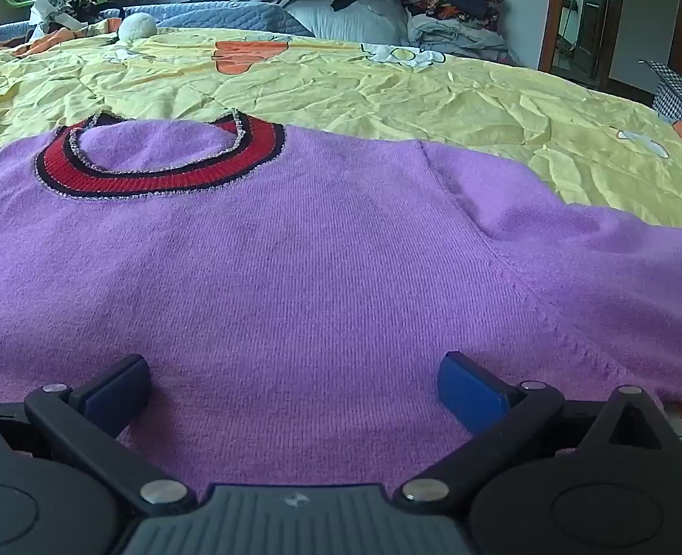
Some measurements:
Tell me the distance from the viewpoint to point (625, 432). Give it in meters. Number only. 0.077
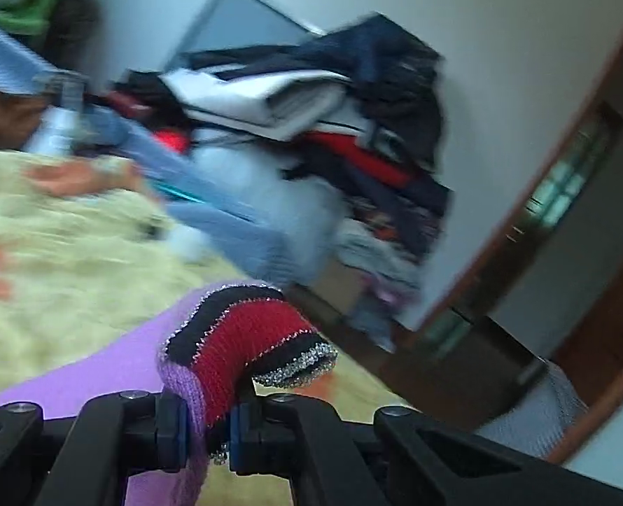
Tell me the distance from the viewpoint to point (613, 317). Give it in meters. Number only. 2.323
